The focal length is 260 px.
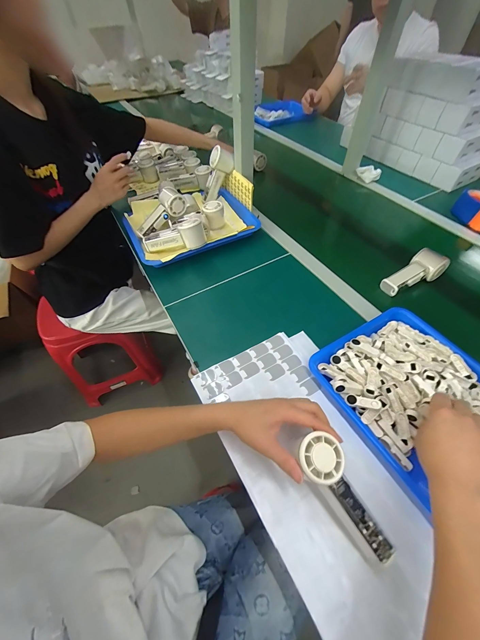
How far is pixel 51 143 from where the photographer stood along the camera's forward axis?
1.940ft

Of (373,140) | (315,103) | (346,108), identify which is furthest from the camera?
(346,108)

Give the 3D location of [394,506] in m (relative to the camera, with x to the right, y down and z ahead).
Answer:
(0.201, 0.242, 0.337)

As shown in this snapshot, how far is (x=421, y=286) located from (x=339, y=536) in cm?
55.4

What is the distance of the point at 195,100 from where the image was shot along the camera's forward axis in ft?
5.101

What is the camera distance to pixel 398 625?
281mm

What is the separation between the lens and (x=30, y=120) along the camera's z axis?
0.579 m

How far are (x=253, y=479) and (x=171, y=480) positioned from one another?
85.3 cm

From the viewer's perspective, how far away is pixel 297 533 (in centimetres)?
33.4

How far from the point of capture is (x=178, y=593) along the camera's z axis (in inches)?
14.64

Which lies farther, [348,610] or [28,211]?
[28,211]

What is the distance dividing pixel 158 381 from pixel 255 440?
999 mm

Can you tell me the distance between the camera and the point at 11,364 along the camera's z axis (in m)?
1.270

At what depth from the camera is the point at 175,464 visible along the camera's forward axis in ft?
3.526

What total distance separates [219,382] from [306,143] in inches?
54.05

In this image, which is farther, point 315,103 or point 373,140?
point 315,103

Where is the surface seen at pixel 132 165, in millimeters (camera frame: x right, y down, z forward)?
(-370, -534, 896)

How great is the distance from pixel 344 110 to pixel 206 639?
6.530ft

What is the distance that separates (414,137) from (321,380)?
3.047 ft

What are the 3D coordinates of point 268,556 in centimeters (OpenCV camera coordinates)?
(4.4, 36.5, 40.0)

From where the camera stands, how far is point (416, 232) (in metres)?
1.056

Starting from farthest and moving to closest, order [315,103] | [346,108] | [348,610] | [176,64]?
1. [176,64]
2. [346,108]
3. [315,103]
4. [348,610]

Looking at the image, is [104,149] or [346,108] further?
[346,108]
